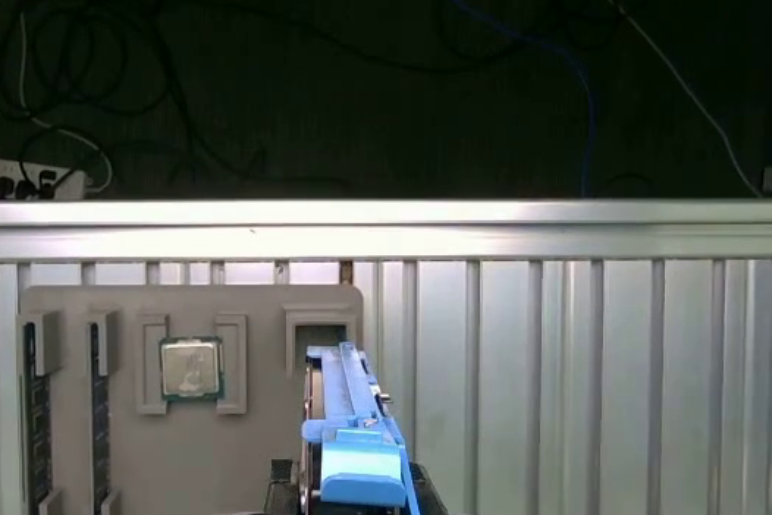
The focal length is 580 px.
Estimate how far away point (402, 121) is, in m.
1.201
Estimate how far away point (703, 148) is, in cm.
122.7
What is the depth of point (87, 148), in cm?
118.4
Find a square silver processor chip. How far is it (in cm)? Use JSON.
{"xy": [191, 361], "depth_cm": 34.0}
